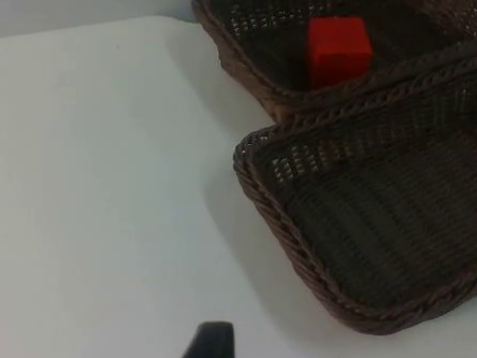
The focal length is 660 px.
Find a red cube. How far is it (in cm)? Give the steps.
Position in the image: (340, 49)
Edges: (308, 53), (371, 53)
Size in the image = 371 - 308 = 63 px
True size ≈ 5.5 cm
Depth = focal length * true size / size in the image = 660 * 5.5 / 63 = 57.6 cm
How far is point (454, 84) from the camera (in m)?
0.579
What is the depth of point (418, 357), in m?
0.469
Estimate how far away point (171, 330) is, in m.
0.474
